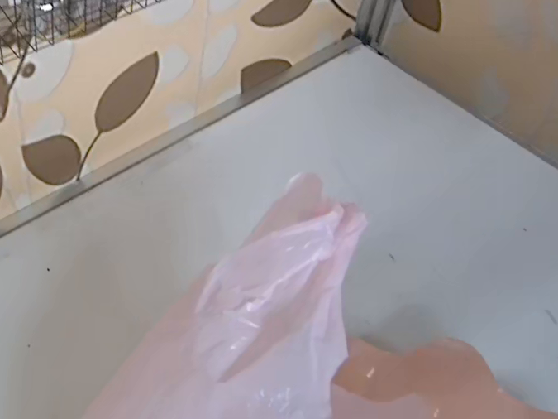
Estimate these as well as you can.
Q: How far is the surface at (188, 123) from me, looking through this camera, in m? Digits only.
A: 0.764
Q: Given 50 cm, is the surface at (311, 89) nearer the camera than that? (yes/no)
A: No
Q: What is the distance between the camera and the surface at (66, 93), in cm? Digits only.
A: 59.2
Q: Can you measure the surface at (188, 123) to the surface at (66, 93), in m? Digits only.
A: 0.207
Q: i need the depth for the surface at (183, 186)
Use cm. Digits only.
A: 69.6
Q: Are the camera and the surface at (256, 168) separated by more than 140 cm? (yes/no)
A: No
